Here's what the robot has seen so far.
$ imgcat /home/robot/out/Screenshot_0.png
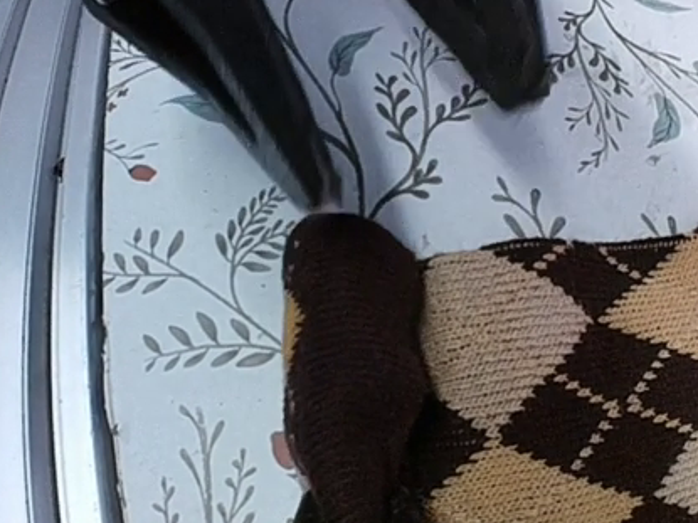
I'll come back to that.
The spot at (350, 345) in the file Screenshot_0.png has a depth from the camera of 9.6 cm.
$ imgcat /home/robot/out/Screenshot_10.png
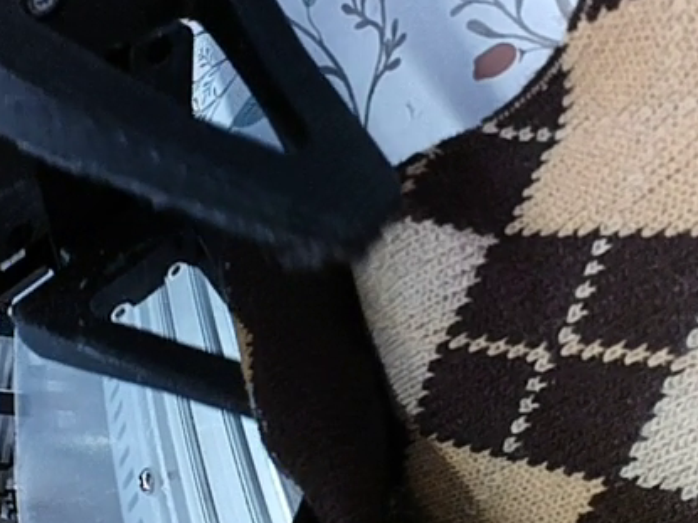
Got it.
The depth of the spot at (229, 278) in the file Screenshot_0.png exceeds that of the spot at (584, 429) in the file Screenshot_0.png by 3.3 cm.
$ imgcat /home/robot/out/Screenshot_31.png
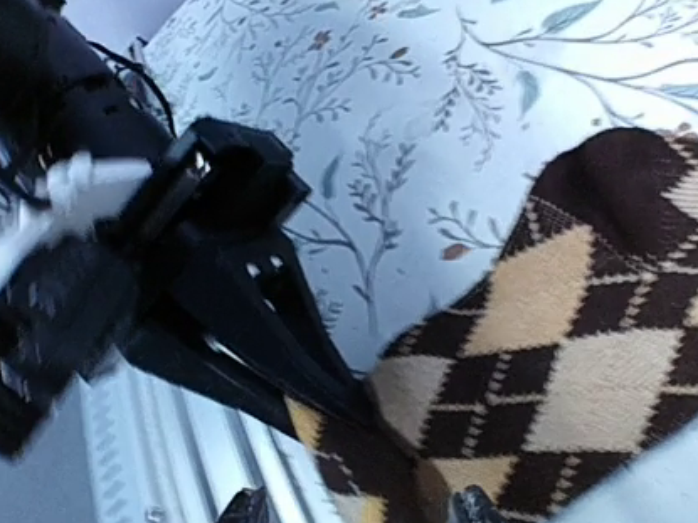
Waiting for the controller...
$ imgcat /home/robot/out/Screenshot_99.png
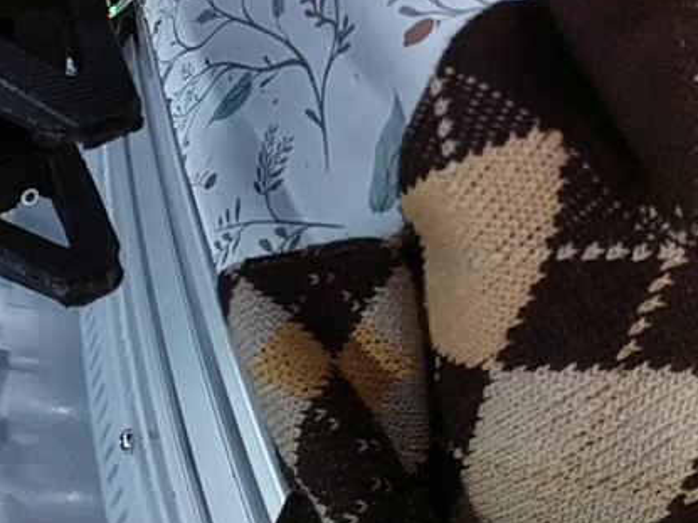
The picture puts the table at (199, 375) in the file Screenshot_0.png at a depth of 12.2 cm.
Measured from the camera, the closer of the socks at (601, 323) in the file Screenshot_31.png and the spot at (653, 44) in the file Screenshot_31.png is the socks at (601, 323) in the file Screenshot_31.png.
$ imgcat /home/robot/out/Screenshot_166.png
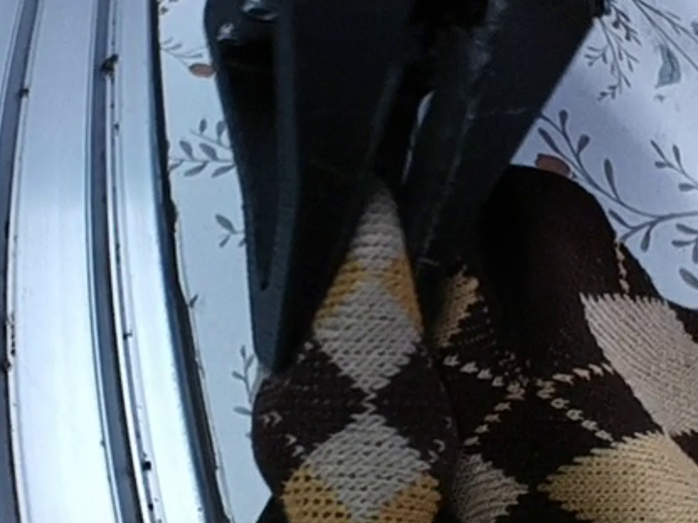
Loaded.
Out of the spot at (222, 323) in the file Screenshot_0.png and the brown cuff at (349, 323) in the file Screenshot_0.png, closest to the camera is the brown cuff at (349, 323) in the file Screenshot_0.png.
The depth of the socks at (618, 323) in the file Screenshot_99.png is 7.0 cm.
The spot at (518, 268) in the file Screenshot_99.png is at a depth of 7.8 cm.
